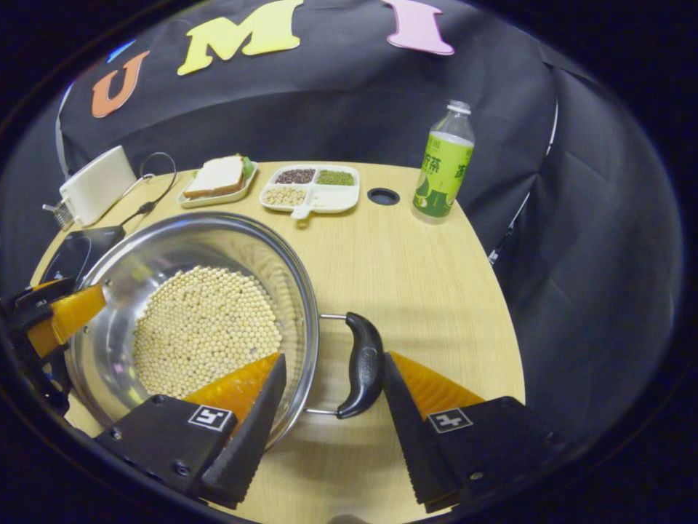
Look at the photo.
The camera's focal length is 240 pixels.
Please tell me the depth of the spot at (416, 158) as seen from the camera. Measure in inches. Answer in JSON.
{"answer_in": 22.8}
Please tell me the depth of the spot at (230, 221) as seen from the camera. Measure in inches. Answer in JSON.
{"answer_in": 8.0}
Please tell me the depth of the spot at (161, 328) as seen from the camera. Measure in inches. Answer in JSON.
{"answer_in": 7.3}
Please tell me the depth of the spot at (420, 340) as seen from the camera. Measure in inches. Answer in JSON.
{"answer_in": 8.2}
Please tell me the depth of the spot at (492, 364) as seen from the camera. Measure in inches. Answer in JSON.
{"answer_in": 7.3}
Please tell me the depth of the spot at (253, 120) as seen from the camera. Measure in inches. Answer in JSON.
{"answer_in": 18.5}
